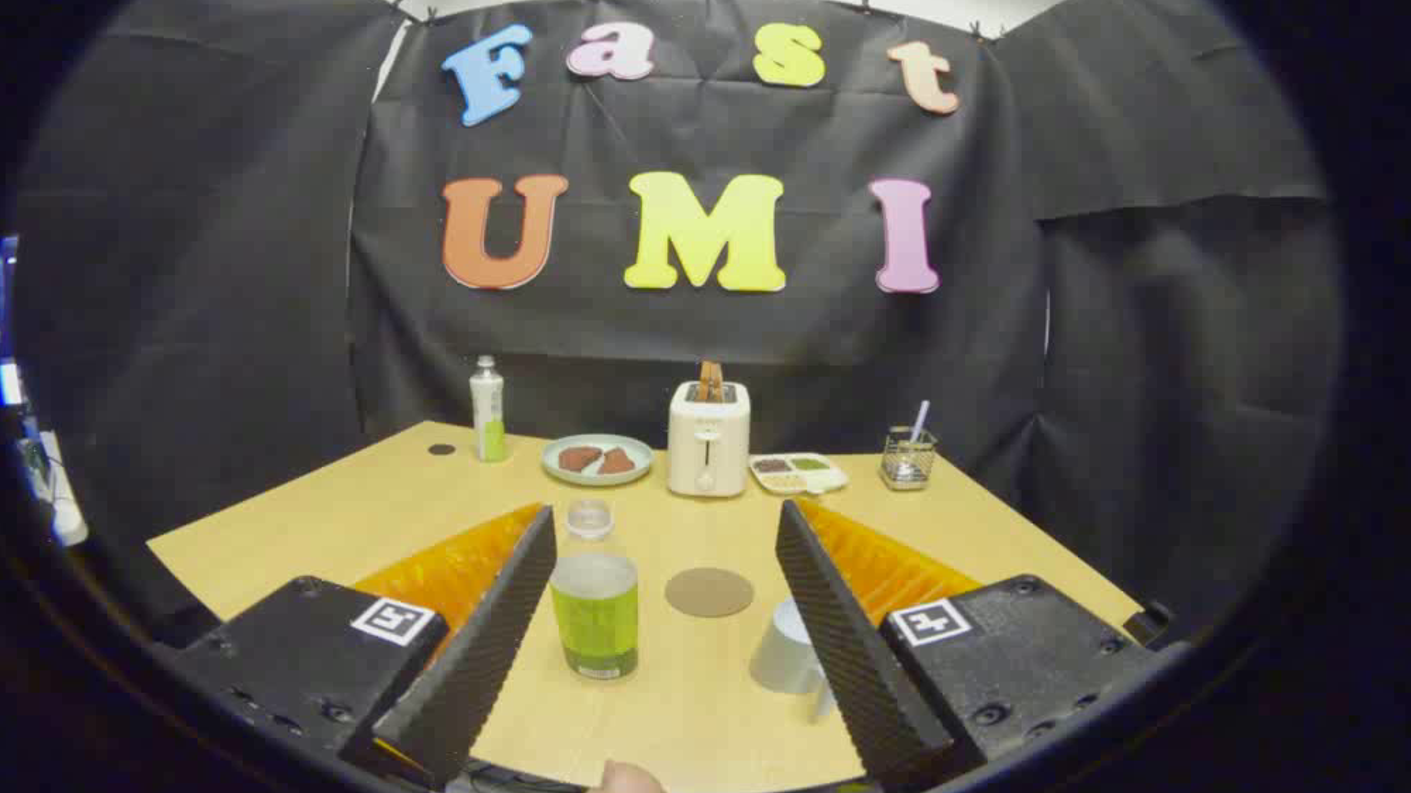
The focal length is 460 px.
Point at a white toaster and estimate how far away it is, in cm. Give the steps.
Location: (709, 438)
Opposite edges: (669, 437), (748, 440)
Apparent size = √((748 − 669)² + (440 − 437)²) = 79 px
Real size ≈ 11.8 cm
Distance from the camera = focal length × real size / apparent size = 460 × 11.8 / 79 = 68.7 cm
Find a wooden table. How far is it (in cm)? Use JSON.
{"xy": [311, 525], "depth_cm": 39.4}
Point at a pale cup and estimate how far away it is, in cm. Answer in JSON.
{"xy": [788, 648], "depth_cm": 24.2}
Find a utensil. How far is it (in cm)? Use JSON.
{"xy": [907, 456], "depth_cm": 65.4}
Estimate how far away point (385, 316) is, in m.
0.951
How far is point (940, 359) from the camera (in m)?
0.893
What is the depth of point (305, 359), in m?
0.787
